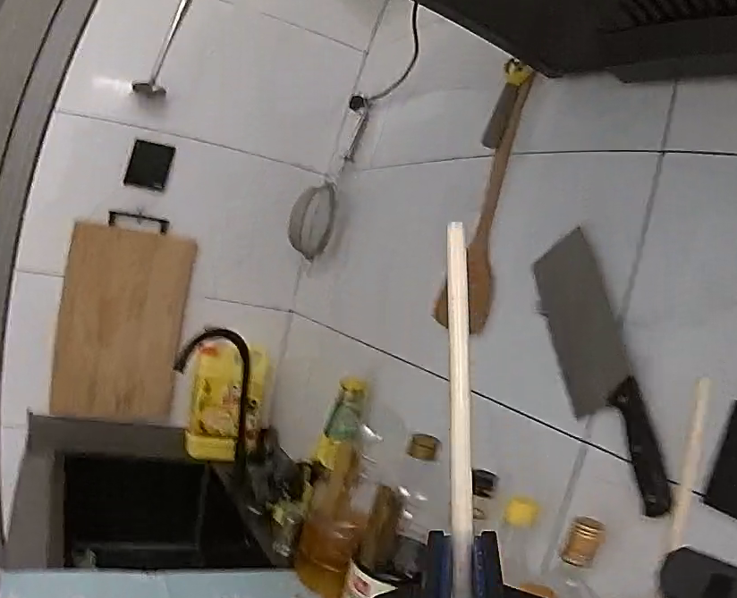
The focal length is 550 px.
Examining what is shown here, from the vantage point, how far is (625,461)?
0.44m

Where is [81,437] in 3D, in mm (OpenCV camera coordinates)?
(-571, 236, 956)

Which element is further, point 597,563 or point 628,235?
point 628,235

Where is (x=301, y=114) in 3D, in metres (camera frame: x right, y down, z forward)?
(-0.150, -0.394, 1.131)

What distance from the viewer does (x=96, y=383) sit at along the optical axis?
3.247 feet

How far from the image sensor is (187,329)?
109.1cm

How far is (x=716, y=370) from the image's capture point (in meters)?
0.39

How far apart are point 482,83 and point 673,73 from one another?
1.109ft

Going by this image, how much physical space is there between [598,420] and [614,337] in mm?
82

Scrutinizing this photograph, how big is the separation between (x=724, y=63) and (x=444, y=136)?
462 mm

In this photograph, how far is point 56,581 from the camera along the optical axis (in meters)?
0.53

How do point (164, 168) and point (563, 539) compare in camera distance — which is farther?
point (164, 168)

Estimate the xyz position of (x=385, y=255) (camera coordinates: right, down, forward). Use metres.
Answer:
(0.025, -0.071, 0.892)

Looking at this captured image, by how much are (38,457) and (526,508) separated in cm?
86.4

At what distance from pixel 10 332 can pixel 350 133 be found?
77.8cm

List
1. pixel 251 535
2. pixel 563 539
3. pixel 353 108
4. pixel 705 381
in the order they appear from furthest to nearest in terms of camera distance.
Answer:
pixel 353 108 → pixel 251 535 → pixel 563 539 → pixel 705 381

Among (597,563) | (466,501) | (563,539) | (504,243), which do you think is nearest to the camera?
(466,501)

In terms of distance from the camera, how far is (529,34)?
21.03 inches

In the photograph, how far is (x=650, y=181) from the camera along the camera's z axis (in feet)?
1.59

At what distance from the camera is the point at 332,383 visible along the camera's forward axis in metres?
0.96

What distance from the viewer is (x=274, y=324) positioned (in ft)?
3.87

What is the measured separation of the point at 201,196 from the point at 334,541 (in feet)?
2.37

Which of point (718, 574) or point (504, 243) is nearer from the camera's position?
point (718, 574)
